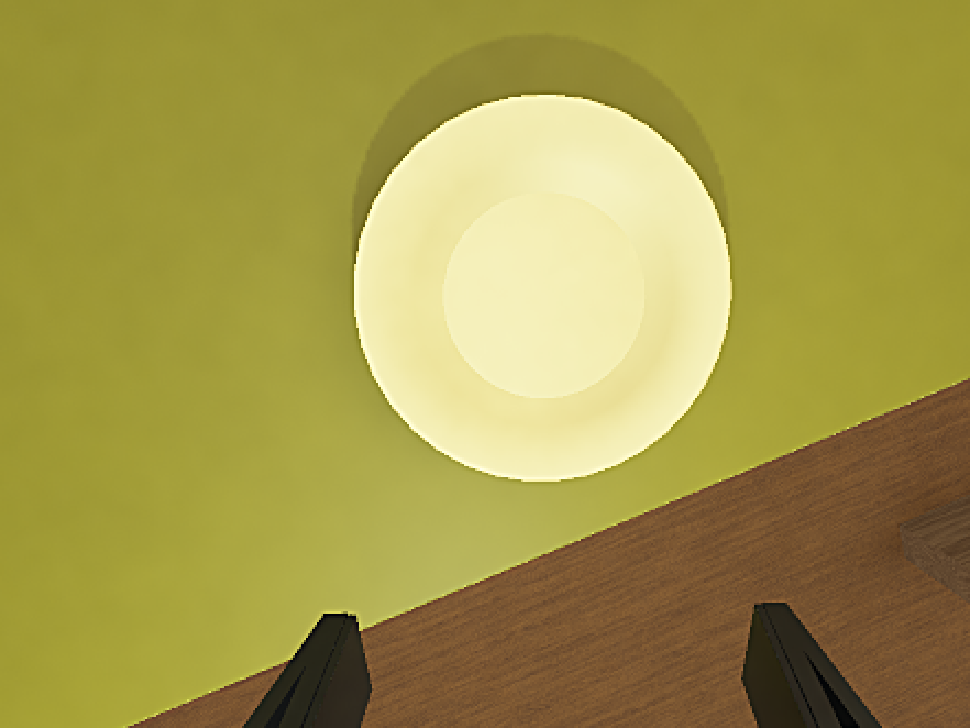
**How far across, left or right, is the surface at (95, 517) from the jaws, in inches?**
Close to 9.6 inches left.

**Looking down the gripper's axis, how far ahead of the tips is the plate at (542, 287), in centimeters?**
Around 24.6 centimeters forward.

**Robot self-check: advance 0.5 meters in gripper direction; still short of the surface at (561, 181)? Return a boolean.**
False

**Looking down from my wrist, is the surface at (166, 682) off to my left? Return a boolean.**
True

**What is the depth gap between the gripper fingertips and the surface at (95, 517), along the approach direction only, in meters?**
Approximately 0.191 meters.

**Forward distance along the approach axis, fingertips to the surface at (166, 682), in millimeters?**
About 174 millimeters.

